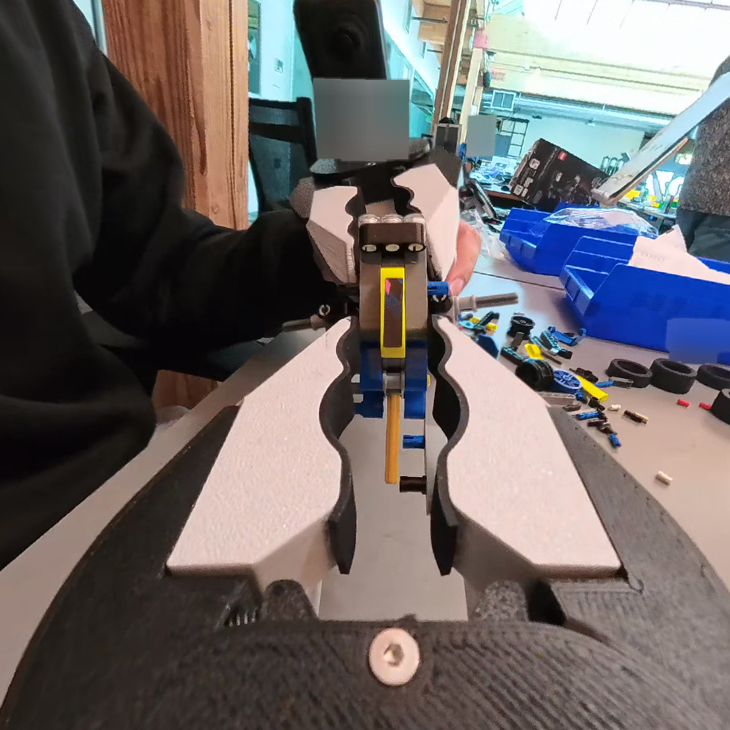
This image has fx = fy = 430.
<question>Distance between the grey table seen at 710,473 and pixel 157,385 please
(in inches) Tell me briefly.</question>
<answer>Roughly 38.0 inches.</answer>
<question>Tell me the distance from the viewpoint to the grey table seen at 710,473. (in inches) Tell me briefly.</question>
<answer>Roughly 12.4 inches.</answer>
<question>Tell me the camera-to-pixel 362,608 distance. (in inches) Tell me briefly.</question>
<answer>Around 7.8 inches.</answer>
